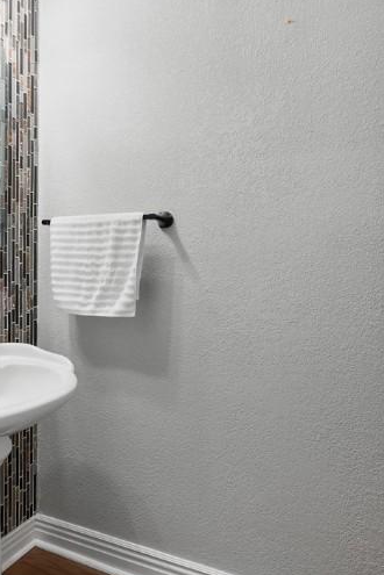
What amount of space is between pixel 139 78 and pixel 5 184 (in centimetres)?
59

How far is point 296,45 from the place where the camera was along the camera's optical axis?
1124 mm

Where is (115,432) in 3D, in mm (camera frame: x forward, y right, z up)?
(1435, -260, -495)

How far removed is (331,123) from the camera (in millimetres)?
1097

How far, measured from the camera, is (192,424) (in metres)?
1.32

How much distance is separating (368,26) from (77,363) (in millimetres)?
1371

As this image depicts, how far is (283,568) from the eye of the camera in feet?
3.98

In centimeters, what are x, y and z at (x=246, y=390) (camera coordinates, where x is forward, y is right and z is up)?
(124, 16, -31)

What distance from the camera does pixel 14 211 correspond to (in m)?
1.48

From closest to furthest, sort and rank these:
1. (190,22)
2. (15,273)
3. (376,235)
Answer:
(376,235) < (190,22) < (15,273)

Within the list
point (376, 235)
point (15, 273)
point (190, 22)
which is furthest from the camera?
point (15, 273)

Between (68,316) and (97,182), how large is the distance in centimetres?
50

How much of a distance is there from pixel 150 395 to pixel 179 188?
0.68m

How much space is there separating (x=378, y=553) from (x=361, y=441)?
29cm

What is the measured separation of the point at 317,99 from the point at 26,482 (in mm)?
1630

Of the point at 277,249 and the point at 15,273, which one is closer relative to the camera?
the point at 277,249

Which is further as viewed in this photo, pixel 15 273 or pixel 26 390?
pixel 15 273

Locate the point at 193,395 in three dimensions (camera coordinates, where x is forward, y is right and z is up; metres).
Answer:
(1.31, 0.01, -0.34)

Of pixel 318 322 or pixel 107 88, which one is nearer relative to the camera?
pixel 318 322

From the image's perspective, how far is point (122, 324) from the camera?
1.41 meters

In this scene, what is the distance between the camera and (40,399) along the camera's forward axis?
98 cm

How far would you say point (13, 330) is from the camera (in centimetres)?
150

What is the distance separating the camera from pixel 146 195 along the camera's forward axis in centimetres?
136
